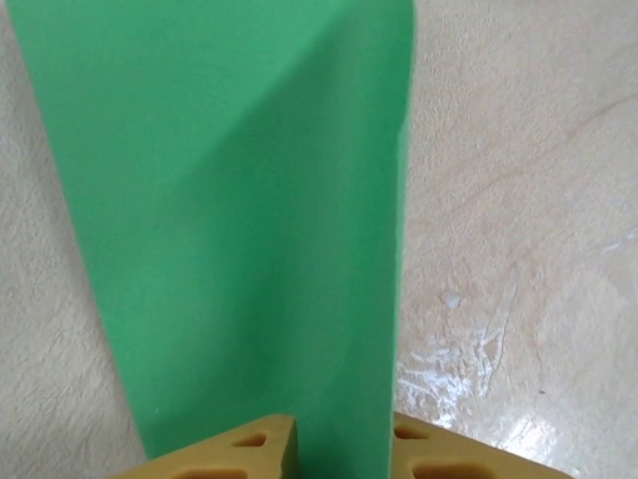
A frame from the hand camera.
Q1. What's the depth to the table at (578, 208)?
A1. Measured from the camera, the table at (578, 208) is 5.1 in away.

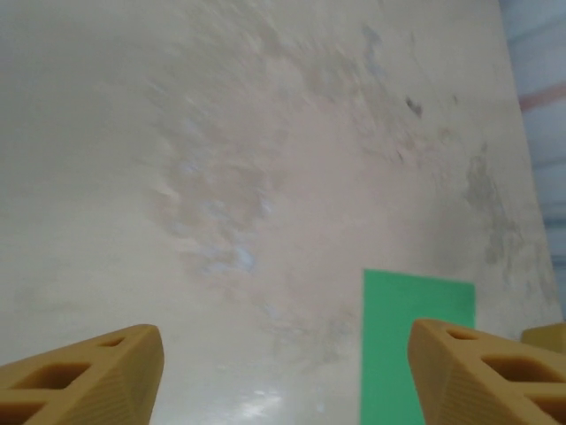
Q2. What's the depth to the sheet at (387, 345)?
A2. Measured from the camera, the sheet at (387, 345) is 12.5 in away.

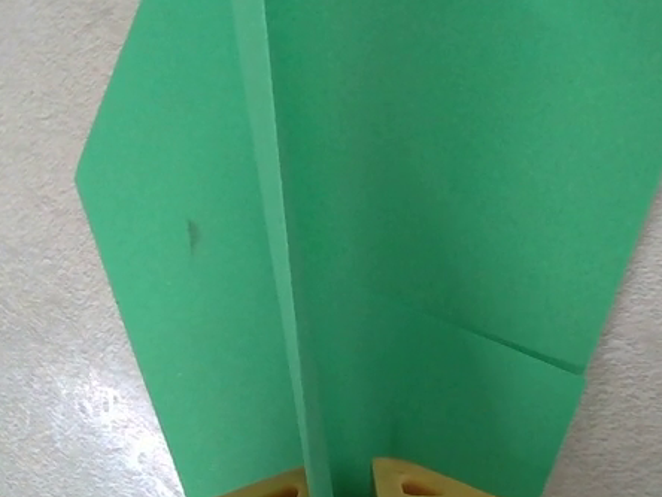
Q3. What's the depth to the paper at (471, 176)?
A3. Measured from the camera, the paper at (471, 176) is 3.7 in away.

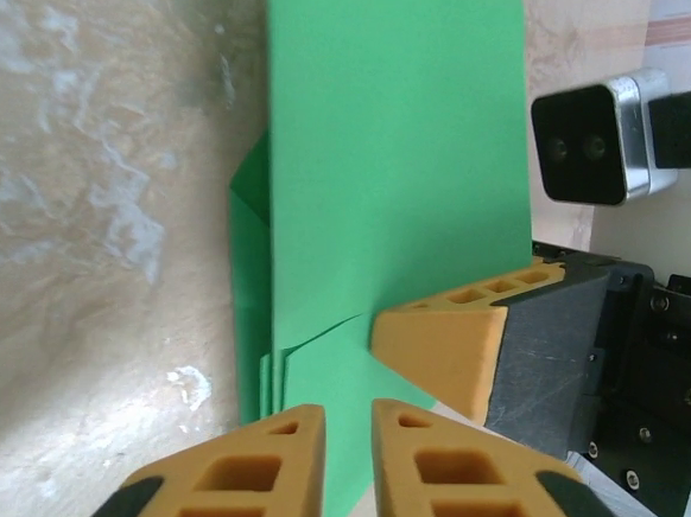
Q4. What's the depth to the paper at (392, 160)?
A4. Measured from the camera, the paper at (392, 160) is 5.1 in away.

